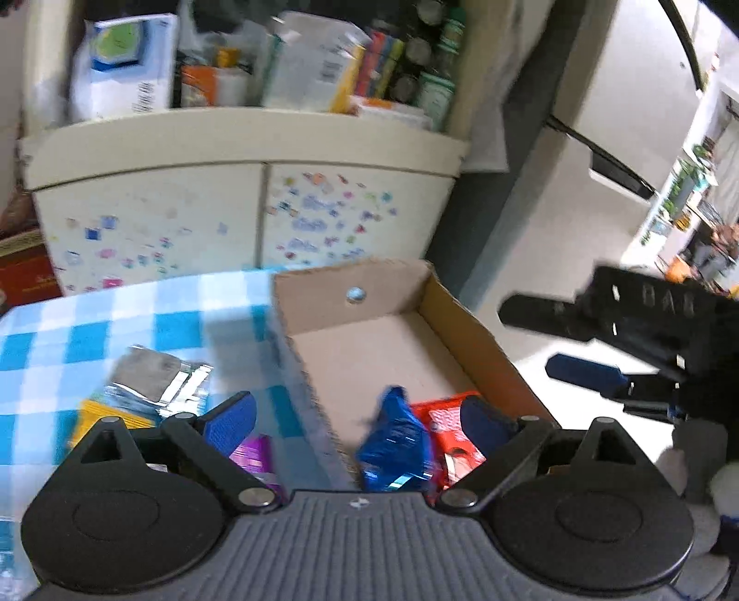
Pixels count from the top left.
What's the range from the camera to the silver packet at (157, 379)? 25.2 centimetres
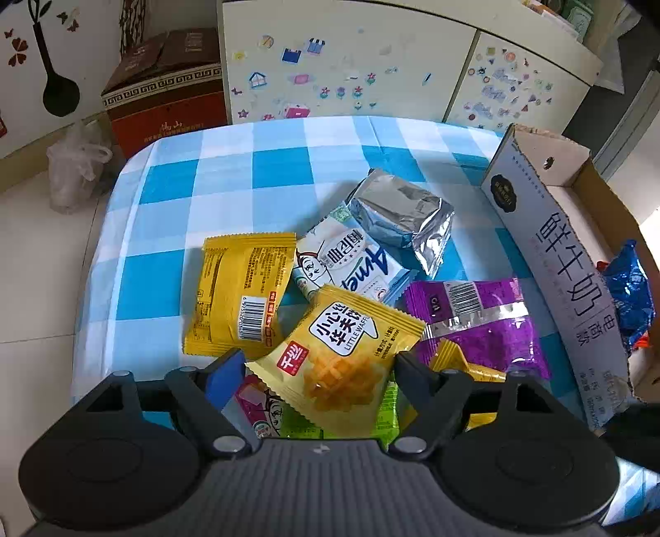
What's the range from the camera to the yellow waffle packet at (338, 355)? 12.9 centimetres
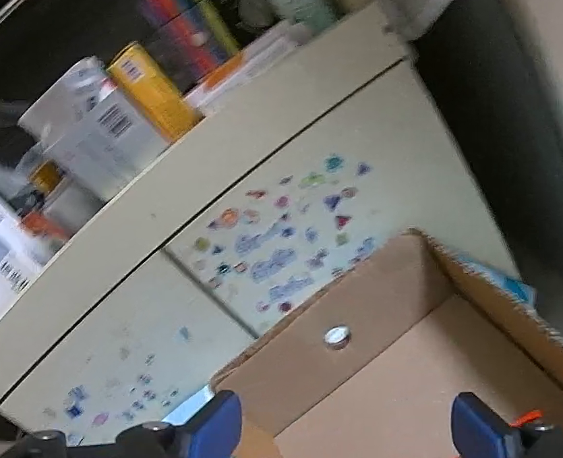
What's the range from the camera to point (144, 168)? 41.0 centimetres
